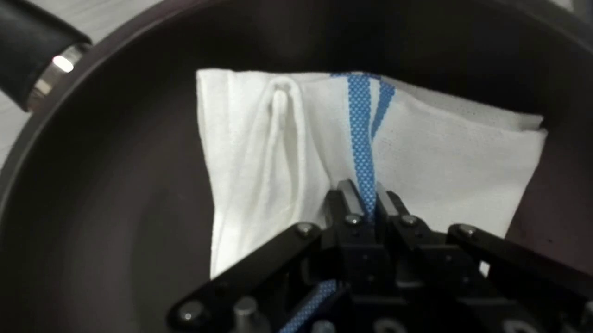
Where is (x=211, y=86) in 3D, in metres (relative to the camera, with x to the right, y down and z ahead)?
(-0.041, -0.039, 0.166)

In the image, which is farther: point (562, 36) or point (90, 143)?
point (90, 143)

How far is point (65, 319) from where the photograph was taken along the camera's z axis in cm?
18.2

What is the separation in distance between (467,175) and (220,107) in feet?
0.43

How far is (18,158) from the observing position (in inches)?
5.66

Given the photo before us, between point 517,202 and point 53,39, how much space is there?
0.23 metres

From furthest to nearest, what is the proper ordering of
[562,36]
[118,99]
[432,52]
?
[118,99]
[432,52]
[562,36]

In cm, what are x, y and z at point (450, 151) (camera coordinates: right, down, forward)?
(7.8, -0.8, 17.1)

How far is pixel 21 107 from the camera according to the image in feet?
0.51

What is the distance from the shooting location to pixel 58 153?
15.5 cm

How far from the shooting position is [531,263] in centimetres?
10.5

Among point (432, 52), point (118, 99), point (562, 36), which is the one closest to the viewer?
point (562, 36)

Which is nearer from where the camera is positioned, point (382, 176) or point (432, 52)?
point (432, 52)

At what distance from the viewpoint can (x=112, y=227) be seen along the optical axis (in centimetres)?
18.7

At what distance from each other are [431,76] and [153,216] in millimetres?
159

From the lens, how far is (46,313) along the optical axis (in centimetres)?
17.6

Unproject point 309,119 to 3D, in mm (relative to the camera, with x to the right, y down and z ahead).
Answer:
(7, -23, 165)

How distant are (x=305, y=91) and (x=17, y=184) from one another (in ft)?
0.44

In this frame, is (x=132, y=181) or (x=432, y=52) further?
(x=132, y=181)

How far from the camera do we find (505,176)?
172 mm

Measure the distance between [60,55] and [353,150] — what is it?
13.8cm

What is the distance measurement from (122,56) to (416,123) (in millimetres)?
136

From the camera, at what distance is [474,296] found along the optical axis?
8.4 centimetres
